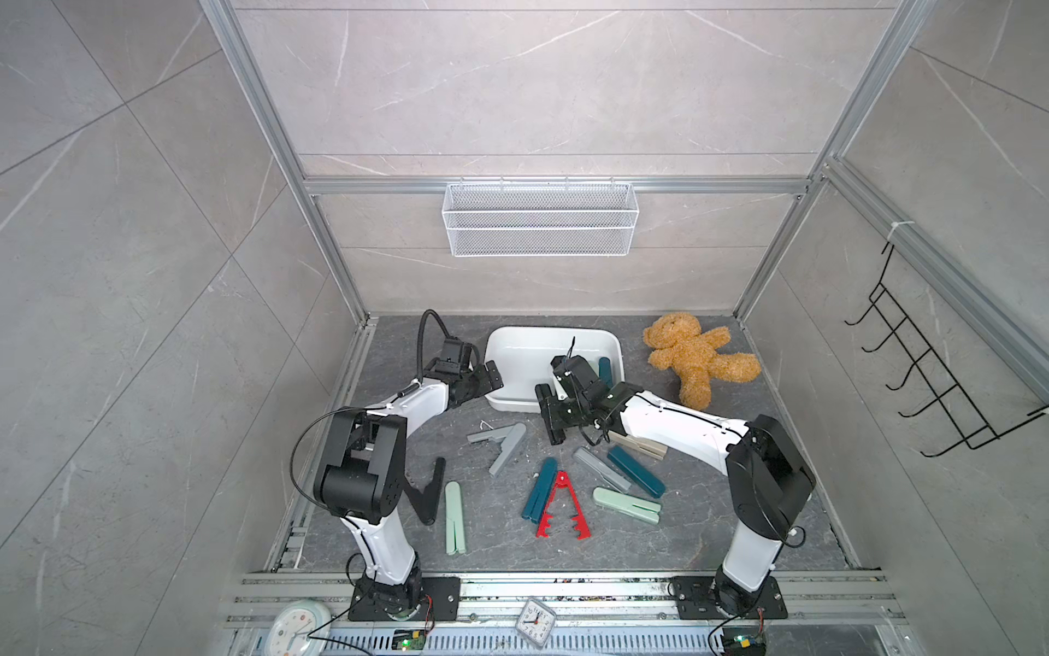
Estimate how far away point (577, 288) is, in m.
1.196
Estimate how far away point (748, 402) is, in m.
1.039
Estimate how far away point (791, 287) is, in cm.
106.0
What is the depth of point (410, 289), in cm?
120.3
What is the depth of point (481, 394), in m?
0.890
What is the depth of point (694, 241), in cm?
107.7
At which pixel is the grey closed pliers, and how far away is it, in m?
(610, 474), 0.874 m
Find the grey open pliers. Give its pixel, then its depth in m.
(510, 437), 0.948 m
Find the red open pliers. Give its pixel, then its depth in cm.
(562, 480), 87.6 cm
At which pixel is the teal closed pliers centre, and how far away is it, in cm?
(536, 507), 84.2 cm
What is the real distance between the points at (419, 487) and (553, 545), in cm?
31.7
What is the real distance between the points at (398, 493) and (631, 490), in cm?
54.7
